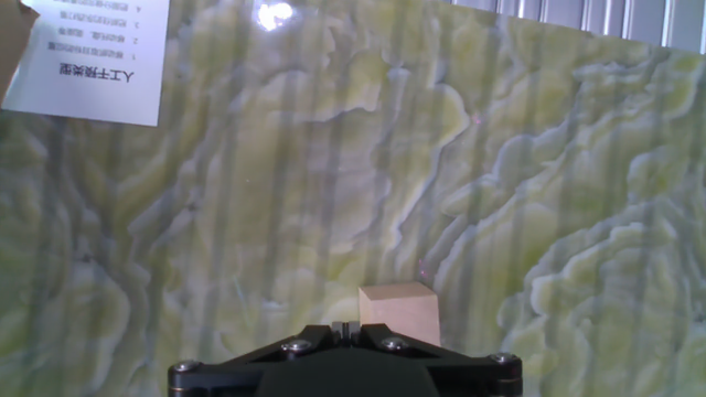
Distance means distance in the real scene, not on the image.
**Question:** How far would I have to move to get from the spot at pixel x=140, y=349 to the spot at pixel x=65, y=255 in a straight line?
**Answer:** 8.6 centimetres

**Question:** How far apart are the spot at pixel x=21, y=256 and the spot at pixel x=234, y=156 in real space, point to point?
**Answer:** 16.3 centimetres

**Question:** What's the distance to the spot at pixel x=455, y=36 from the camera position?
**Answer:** 40.5 centimetres

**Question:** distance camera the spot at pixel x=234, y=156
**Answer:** 37.7 centimetres

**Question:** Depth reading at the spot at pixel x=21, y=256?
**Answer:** 35.3 centimetres

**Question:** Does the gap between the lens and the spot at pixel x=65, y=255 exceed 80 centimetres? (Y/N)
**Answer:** N

